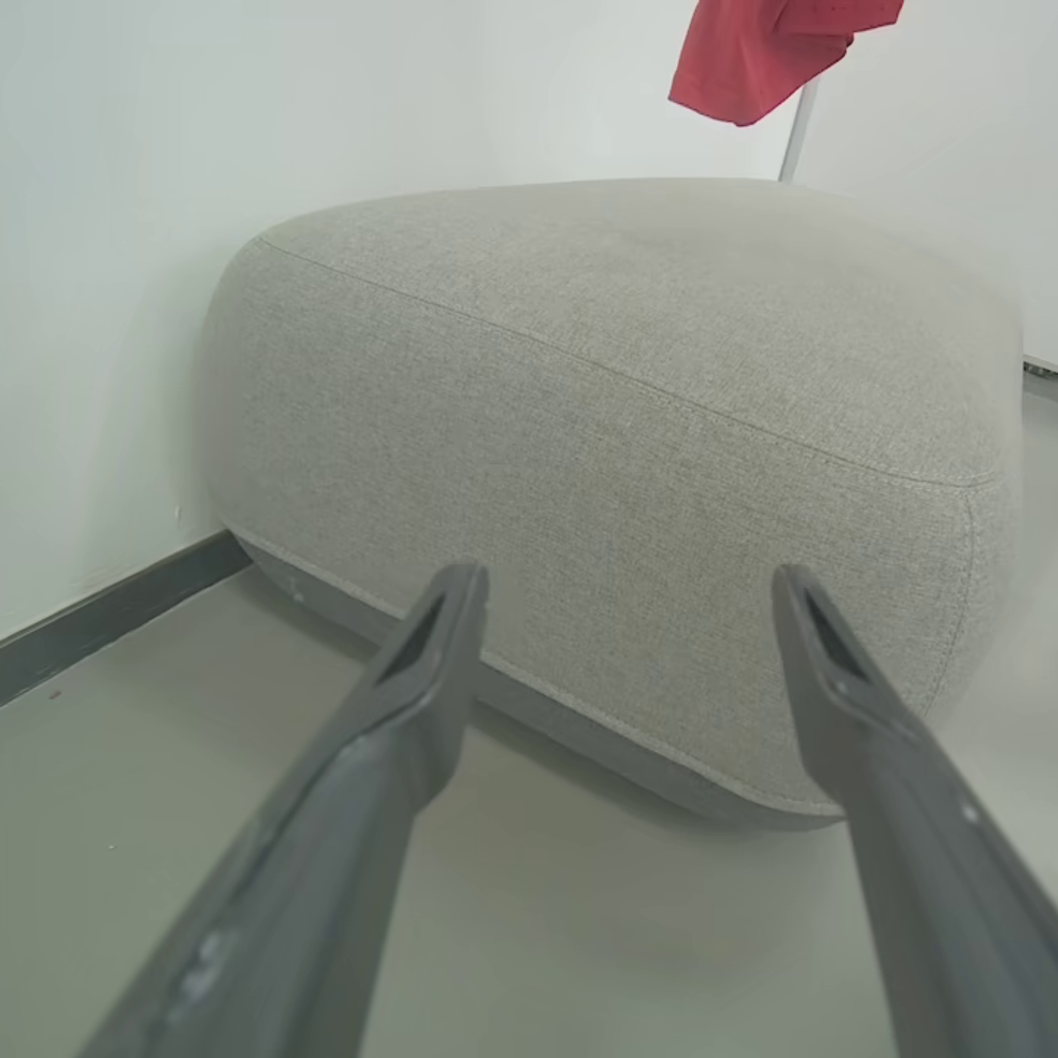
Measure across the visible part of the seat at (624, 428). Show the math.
Physical span: about 51.8 cm
Edges: (258, 236), (993, 622)
Span in pixels = sqrt((993 - 258)^2 + (622 - 236)^2) = 830 px
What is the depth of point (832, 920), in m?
0.51
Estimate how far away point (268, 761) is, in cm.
51.3
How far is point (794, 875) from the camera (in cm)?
53.0
